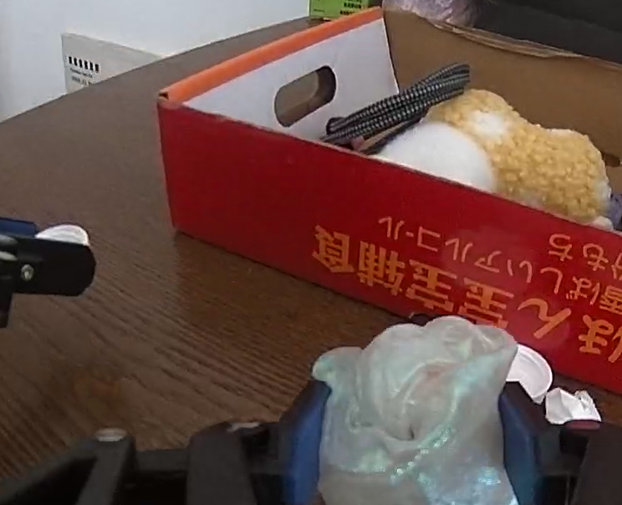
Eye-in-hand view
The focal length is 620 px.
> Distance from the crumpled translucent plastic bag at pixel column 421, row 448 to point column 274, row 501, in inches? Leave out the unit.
1.4
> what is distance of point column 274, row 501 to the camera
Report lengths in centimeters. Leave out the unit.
9.2
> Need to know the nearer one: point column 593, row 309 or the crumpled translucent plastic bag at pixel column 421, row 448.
crumpled translucent plastic bag at pixel column 421, row 448
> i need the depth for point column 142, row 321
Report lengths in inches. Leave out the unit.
10.1
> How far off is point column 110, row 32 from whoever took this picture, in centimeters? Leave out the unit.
112.3
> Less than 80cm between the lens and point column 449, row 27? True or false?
true
